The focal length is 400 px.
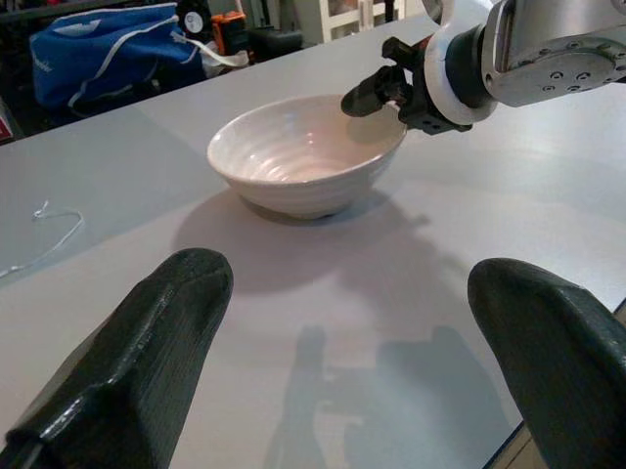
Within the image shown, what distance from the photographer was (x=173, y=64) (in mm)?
758

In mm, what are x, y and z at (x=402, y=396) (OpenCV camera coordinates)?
(44, 83, 206)

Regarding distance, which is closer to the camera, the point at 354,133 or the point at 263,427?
the point at 263,427

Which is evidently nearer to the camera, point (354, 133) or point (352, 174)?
point (352, 174)

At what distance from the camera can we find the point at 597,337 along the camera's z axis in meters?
0.062

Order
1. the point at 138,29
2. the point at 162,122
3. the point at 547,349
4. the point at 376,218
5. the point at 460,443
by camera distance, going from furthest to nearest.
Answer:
the point at 138,29
the point at 162,122
the point at 376,218
the point at 460,443
the point at 547,349

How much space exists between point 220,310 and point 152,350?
3.4 centimetres

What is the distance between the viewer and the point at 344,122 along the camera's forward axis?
1.194 ft

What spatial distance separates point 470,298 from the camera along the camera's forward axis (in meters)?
0.104

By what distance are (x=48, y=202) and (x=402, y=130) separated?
36.1 centimetres

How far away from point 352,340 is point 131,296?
0.182 meters

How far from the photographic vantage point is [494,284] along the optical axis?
0.301 feet

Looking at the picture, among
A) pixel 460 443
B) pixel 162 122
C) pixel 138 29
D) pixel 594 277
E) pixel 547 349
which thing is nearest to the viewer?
pixel 547 349

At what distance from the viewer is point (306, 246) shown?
30.7 centimetres

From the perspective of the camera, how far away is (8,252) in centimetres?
34.4

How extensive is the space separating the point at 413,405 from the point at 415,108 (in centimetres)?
18.6

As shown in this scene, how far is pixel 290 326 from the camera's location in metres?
0.250

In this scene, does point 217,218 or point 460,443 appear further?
point 217,218

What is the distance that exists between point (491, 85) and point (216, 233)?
0.744 ft

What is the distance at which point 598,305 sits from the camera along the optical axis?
0.226ft

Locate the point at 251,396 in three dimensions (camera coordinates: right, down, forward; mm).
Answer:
(-35, 87, 215)

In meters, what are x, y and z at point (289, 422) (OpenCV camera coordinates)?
(-0.014, 0.095, 0.202)

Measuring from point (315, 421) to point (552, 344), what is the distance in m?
0.157
